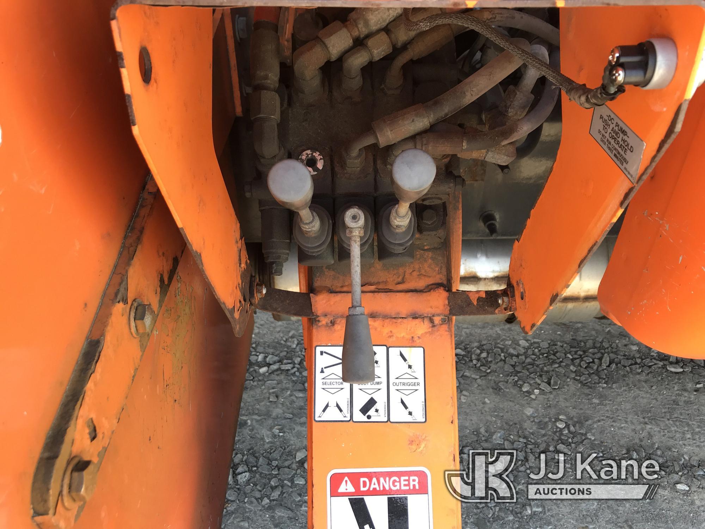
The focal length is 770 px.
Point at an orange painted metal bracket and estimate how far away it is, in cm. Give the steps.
Pixel: (184, 137)
Edges: (148, 7), (238, 335)
Apparent size = √((238 - 148)² + (335 - 7)²) = 340 px
Actual size ≈ 32.0 cm
Depth = focal length × actual size / apparent size = 770 × 32.0 / 340 = 72.5 cm
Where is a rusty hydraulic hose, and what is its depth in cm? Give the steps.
Pixel: (438, 105)
Edges: (348, 154), (528, 47)
Apparent size = √((528 - 348)² + (154 - 47)²) = 209 px
Actual size ≈ 24.0 cm
Depth = focal length × actual size / apparent size = 770 × 24.0 / 209 = 88.4 cm
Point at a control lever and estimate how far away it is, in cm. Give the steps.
Pixel: (355, 314)
Edges: (354, 206), (358, 383)
Apparent size = √((358 - 354)² + (383 - 206)²) = 177 px
Actual size ≈ 17.8 cm
Depth = focal length × actual size / apparent size = 770 × 17.8 / 177 = 77.4 cm
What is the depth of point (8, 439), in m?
0.605
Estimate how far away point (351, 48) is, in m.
0.916
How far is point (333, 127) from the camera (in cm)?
96.3
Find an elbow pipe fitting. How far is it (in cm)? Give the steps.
Pixel: (265, 91)
Edges: (263, 19), (265, 160)
Apparent size = √((265 - 263)² + (160 - 19)²) = 141 px
Actual size ≈ 16.7 cm
Depth = focal length × actual size / apparent size = 770 × 16.7 / 141 = 91.2 cm
